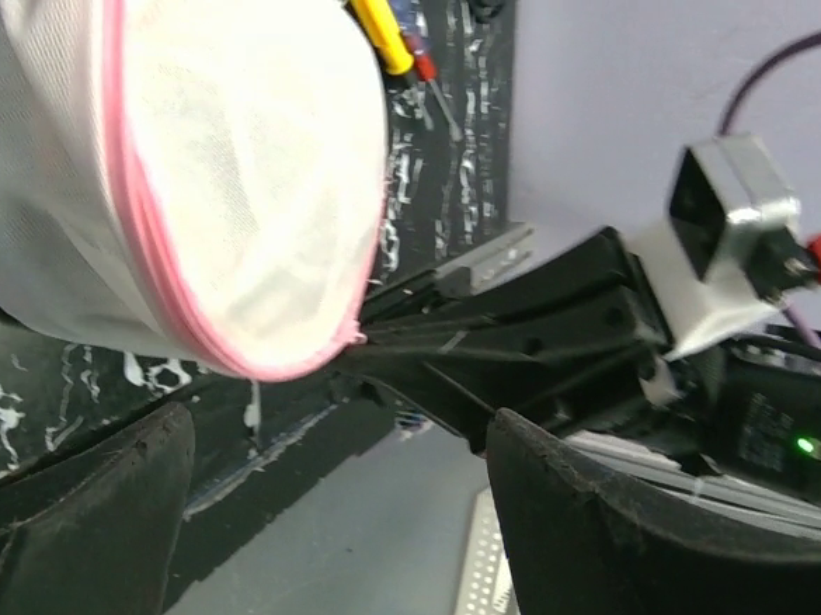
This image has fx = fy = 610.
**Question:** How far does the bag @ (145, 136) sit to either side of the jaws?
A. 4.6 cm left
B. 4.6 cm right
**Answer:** A. 4.6 cm left

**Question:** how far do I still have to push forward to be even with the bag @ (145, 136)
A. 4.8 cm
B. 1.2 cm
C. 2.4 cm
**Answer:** A. 4.8 cm

